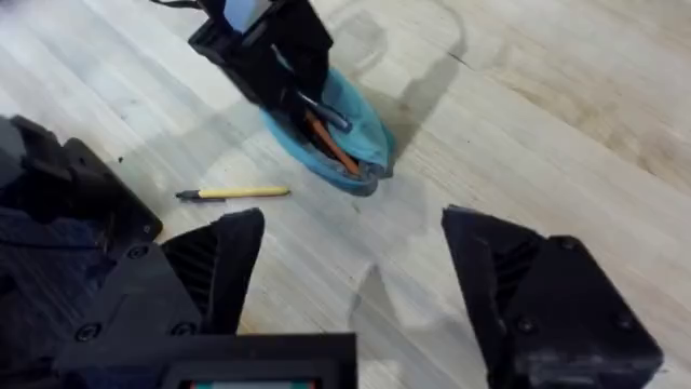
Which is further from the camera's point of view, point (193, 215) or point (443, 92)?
point (193, 215)

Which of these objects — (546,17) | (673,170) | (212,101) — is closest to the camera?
(673,170)

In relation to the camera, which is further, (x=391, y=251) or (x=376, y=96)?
(x=376, y=96)

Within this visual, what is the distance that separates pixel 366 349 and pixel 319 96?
0.266 meters

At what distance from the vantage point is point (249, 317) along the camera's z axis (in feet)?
1.465

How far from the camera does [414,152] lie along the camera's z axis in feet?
1.469

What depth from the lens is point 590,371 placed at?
0.332ft

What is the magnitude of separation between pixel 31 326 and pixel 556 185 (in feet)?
6.309

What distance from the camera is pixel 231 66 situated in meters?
0.312

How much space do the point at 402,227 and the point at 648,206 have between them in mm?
240

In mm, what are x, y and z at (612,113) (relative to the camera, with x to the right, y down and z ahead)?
(274, -78, 412)

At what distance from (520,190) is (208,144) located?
377mm

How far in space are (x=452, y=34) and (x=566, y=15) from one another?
0.409 feet

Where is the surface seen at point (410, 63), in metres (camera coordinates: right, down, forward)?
(0.072, -0.150, 0.473)

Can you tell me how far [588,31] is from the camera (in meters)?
0.436

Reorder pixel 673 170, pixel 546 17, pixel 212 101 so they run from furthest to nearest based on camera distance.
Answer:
pixel 212 101
pixel 546 17
pixel 673 170

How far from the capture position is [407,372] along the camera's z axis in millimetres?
399

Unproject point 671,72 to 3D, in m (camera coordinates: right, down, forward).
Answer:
(0.332, -0.120, 0.408)

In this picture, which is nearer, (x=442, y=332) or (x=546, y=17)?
(x=442, y=332)

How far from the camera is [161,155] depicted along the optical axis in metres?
0.519

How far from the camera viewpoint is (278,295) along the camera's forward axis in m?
0.445

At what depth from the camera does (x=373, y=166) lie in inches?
16.34

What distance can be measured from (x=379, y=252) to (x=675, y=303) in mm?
278
